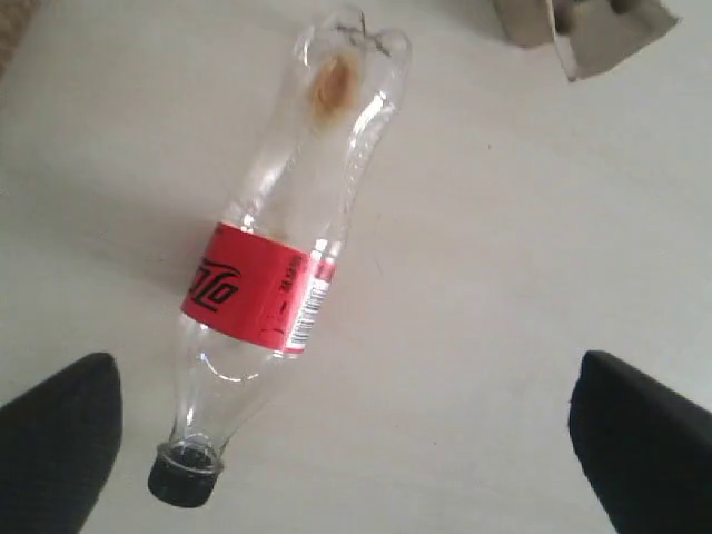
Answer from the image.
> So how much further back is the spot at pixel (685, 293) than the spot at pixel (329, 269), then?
Looks like 9.4 cm.
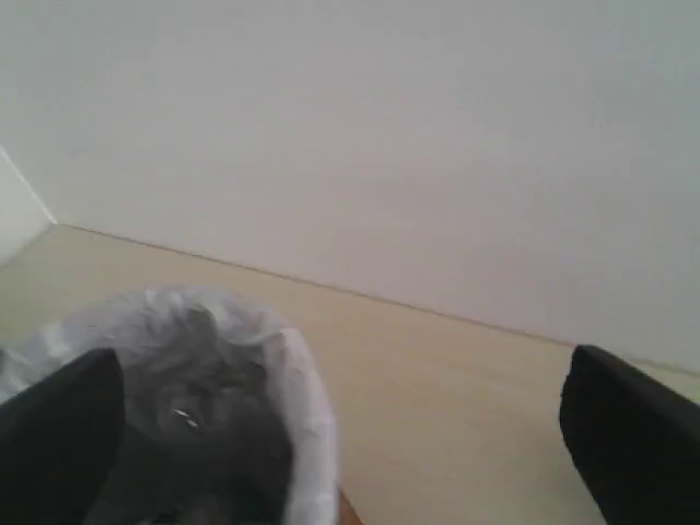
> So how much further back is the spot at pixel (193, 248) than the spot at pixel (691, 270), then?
Looks like 33.4 cm.
